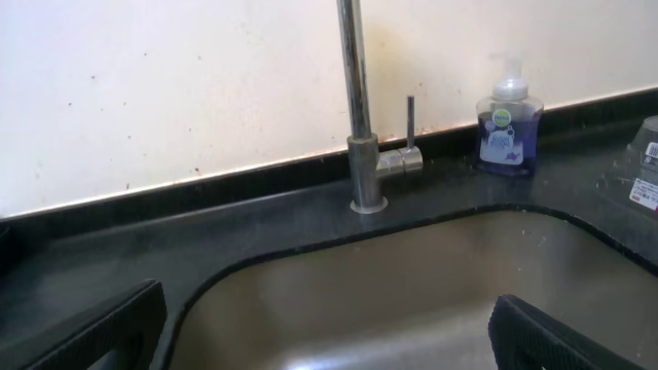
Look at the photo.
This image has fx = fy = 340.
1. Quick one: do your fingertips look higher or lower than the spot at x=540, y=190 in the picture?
lower
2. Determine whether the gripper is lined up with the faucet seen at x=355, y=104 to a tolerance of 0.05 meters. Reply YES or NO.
YES
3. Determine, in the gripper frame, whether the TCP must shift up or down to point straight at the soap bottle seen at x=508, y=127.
down
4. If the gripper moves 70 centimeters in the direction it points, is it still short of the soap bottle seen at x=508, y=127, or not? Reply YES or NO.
NO
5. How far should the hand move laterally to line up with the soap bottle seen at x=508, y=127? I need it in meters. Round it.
0.23 right
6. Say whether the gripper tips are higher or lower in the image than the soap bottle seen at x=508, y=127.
lower
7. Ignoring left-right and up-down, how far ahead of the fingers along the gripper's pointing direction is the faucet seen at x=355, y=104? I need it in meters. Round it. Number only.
0.30
